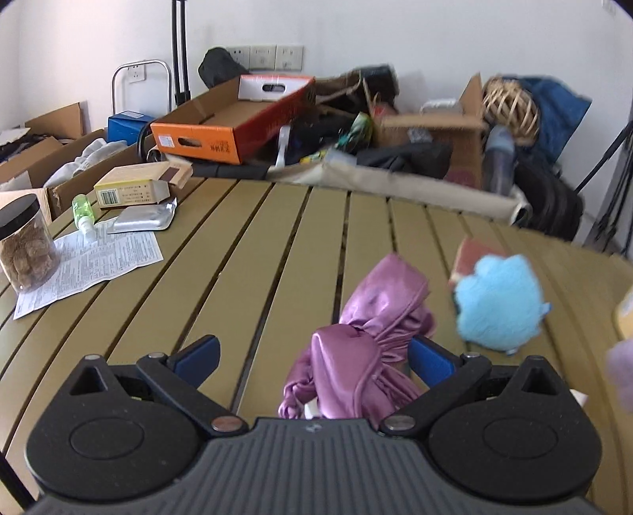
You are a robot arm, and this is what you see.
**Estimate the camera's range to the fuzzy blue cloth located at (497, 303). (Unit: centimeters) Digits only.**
21.7

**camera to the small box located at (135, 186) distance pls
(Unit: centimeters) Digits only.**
36.2

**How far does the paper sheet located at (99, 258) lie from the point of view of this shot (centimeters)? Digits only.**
28.5

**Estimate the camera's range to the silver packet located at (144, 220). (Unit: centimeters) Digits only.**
34.0

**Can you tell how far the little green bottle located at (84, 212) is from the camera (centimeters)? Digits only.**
32.3

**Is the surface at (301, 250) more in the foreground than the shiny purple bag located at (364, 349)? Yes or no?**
no

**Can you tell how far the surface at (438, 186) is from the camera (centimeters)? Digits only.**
45.7

